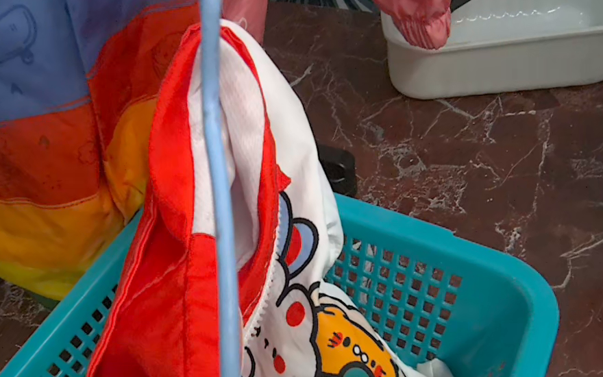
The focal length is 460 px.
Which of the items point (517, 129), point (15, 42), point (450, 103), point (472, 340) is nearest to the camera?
point (15, 42)

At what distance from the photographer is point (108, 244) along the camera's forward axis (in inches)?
12.07

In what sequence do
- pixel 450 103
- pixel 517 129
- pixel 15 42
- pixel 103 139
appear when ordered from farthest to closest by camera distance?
pixel 450 103 > pixel 517 129 > pixel 103 139 > pixel 15 42

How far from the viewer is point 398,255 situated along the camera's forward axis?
30.1 cm

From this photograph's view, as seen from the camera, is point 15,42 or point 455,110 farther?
point 455,110

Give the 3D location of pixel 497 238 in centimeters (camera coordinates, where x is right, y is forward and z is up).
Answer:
(16.4, 41.9, -4.4)

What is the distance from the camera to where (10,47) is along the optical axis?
0.676 feet

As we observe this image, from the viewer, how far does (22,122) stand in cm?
22.7

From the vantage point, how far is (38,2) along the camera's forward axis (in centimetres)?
20.2

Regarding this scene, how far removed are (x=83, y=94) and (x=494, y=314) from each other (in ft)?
0.84

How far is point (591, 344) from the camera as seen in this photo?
35.1 cm

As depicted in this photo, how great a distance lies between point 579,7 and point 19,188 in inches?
24.78

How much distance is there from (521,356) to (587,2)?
50.8cm

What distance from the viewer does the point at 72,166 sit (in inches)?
9.91

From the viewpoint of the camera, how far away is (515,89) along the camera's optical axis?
0.54 metres

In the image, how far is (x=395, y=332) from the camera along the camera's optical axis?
0.33m

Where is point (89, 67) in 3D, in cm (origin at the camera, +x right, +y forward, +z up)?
(-10.6, 22.6, 5.5)

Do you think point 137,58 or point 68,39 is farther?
point 137,58

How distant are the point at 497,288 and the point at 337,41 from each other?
1.468 ft

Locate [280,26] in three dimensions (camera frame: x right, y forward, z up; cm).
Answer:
(-3.6, 70.1, 20.9)

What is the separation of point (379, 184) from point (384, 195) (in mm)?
14

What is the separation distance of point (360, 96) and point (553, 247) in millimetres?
257

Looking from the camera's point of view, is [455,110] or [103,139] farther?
[455,110]
